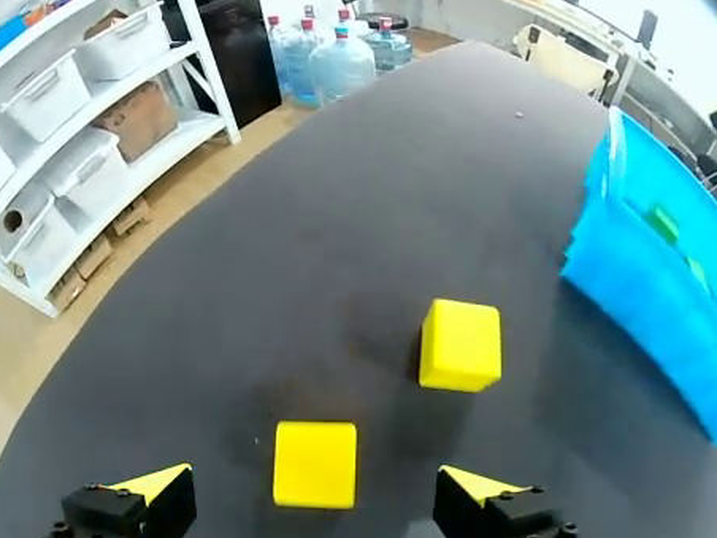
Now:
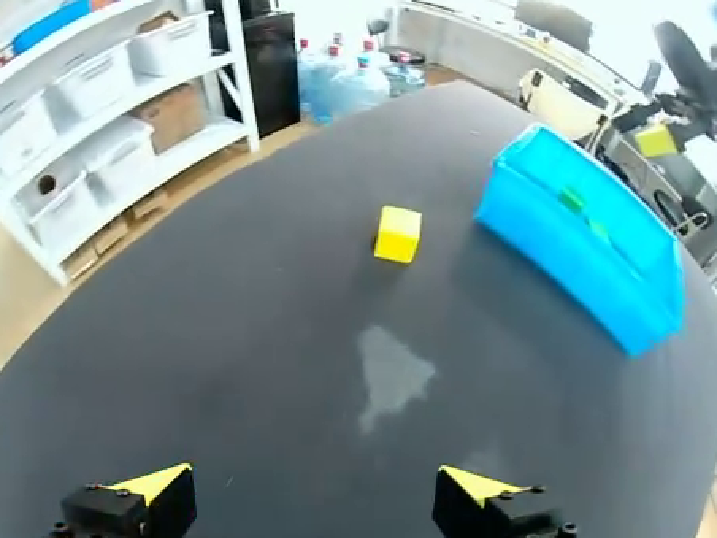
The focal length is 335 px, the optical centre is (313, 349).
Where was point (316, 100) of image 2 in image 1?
[296, 79]
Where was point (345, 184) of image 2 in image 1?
[350, 230]
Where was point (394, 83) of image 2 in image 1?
[378, 51]
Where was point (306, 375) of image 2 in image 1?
out of view
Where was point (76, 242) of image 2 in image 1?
[59, 271]
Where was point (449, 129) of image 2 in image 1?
[482, 110]
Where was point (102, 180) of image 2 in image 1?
[74, 202]
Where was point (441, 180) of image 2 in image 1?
[495, 201]
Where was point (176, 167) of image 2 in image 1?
[153, 173]
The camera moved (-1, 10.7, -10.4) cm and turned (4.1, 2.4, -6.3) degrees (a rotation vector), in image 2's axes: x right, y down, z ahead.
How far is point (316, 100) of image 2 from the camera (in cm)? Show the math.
Match in image 1: (296, 79)
Lens distortion: too large to triangulate
Depth by eye ≈ 138.7 cm
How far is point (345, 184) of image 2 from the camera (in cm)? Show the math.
Match in image 1: (350, 230)
Lens distortion: too large to triangulate
Depth by eye ≈ 29.8 cm
